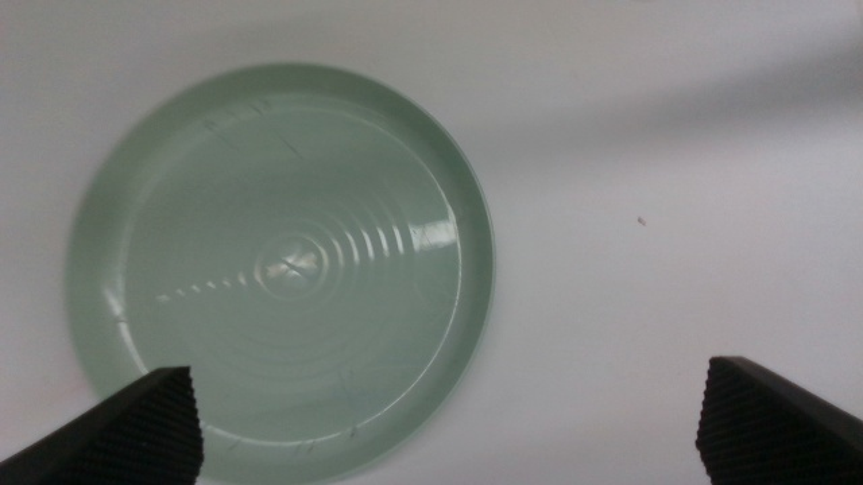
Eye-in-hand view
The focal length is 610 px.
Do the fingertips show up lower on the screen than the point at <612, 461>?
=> No.
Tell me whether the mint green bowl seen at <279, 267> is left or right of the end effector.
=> Left.
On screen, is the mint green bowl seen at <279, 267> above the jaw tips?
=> Yes.
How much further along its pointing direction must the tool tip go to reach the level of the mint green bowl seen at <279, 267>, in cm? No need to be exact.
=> 15 centimeters.
